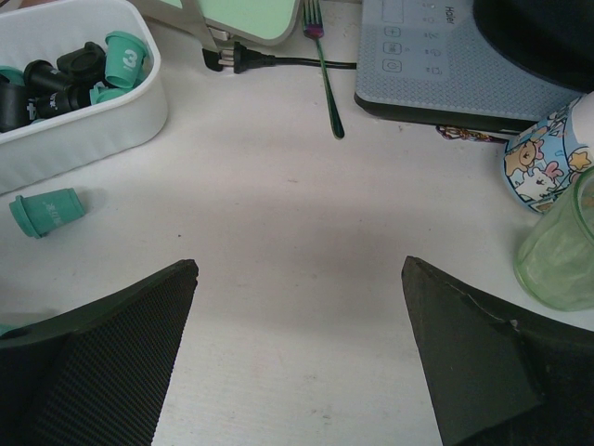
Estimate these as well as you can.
Horizontal direction the green cup at pixel <44, 213> must be moved in the image to align with the gripper: right.
Camera depth of the green cup at pixel <44, 213> relative to the fork at pixel <312, 28>: closer.
The correct sideways move for the gripper to line up with the fork at pixel <312, 28> is to the right.
Along the image's vertical axis, the green cup at pixel <44, 213> is displaced from the fork at pixel <312, 28> in this direction: down.
